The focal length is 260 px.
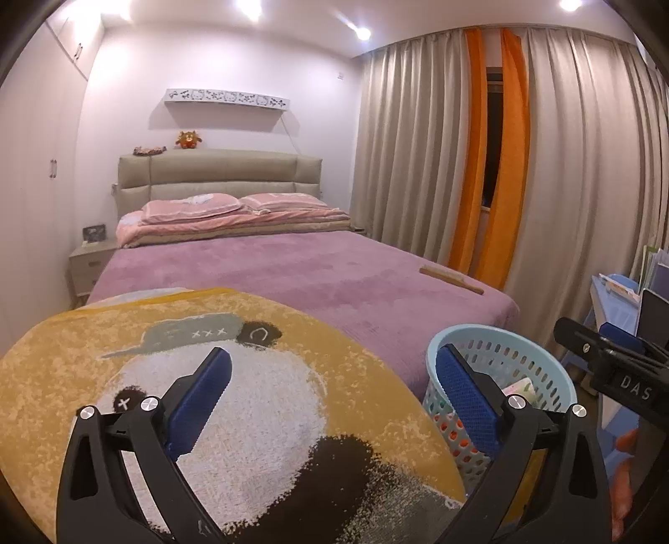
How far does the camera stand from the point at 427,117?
6.091ft

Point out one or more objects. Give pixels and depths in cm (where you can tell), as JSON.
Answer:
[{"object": "basket", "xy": [522, 347], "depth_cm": 37.7}, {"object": "nightstand", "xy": [88, 263]}, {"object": "purple-covered bed", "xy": [292, 268], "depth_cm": 111.5}, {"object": "round yellow panda mat", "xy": [125, 334], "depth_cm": 24.7}]

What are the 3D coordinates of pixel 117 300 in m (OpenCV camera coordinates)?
(-0.364, 0.038, 0.315)

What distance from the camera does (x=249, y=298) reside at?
0.377 m

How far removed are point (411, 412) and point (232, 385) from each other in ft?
0.575

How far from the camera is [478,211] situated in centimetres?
166.7

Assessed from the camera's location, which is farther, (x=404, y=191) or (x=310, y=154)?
(x=310, y=154)

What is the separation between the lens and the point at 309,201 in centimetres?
194.4

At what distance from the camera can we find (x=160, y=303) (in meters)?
0.327

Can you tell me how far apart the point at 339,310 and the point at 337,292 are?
0.138 metres

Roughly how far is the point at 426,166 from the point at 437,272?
3.900 feet

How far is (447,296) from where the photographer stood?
99.0 centimetres

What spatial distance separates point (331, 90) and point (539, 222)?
243.9 centimetres

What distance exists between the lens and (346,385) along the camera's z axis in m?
0.244

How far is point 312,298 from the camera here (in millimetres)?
846

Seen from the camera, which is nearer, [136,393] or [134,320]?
[136,393]

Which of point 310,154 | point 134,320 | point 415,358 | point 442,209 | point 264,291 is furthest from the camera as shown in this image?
point 310,154

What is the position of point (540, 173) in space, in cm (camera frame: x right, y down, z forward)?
(136.5, -69.6, 118.9)
